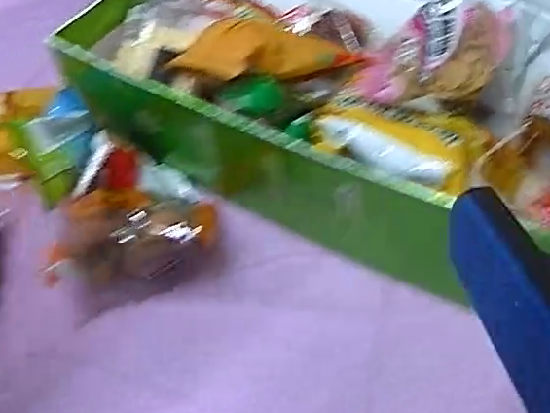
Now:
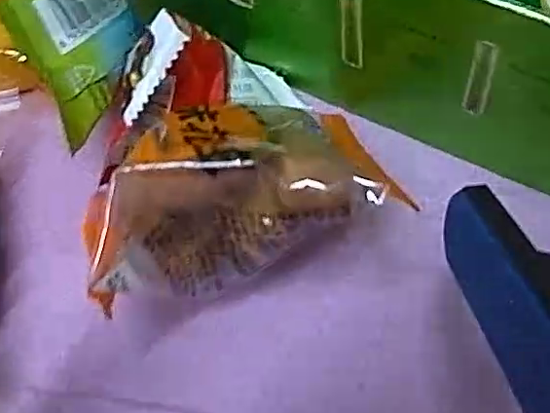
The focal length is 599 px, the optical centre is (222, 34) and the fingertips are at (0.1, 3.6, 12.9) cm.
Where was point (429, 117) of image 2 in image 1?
[267, 205]
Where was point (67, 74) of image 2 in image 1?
[47, 165]
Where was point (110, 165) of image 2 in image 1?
[65, 215]
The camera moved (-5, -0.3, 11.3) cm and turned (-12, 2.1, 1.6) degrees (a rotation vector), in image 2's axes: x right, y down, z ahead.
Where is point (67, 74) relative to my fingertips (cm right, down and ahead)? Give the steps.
Match in image 1: (47, 165)
Lens distortion: too large to triangulate
Estimated depth ≈ 16.4 cm
Right of the camera = (x - centre x) * depth / focal length = (67 - 222) * 16.4 / 599 = -4.2 cm
Down from the camera = (y - centre y) * depth / focal length = (74 - 34) * 16.4 / 599 = 1.1 cm
Offset = (right, down, depth) - fingertips = (-4.2, 1.1, 16.4) - (0.1, 3.6, 12.9) = (-4.3, -2.5, 3.5) cm
Between the fingers? no
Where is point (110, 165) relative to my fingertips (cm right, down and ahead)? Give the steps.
Match in image 1: (65, 215)
Lens distortion: too large to triangulate
Estimated depth ≈ 14.8 cm
Right of the camera = (x - centre x) * depth / focal length = (110 - 222) * 14.8 / 599 = -2.8 cm
Down from the camera = (y - centre y) * depth / focal length = (165 - 34) * 14.8 / 599 = 3.2 cm
Offset = (right, down, depth) - fingertips = (-2.8, 3.2, 14.8) - (0.1, 3.6, 12.9) = (-2.9, -0.4, 1.9) cm
Between the fingers? no
